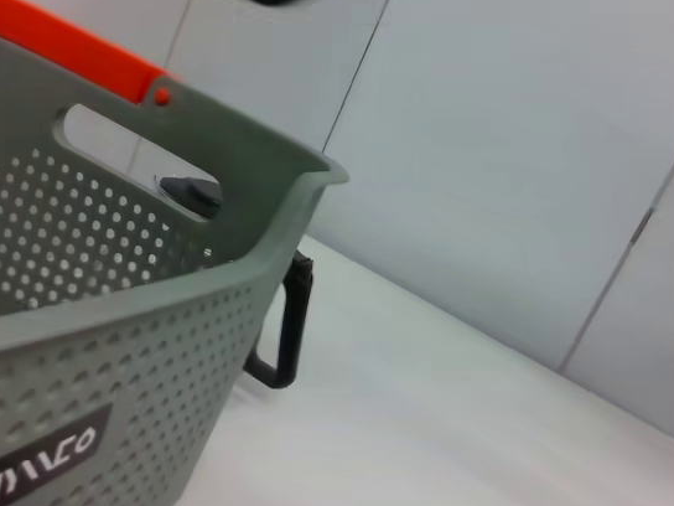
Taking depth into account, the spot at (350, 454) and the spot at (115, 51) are 11.6 in apart.
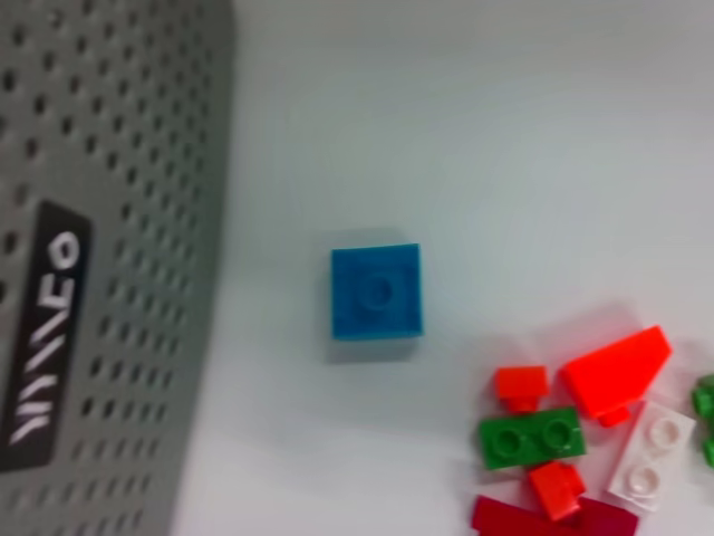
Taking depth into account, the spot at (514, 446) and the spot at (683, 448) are 2.0 in apart.
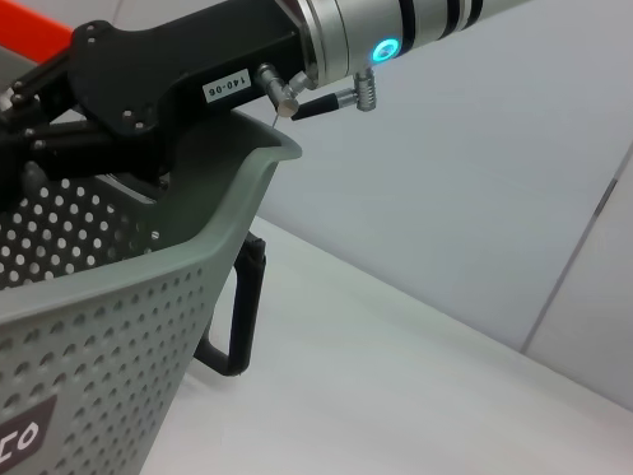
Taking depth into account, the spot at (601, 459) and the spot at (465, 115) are 15.6 in apart.
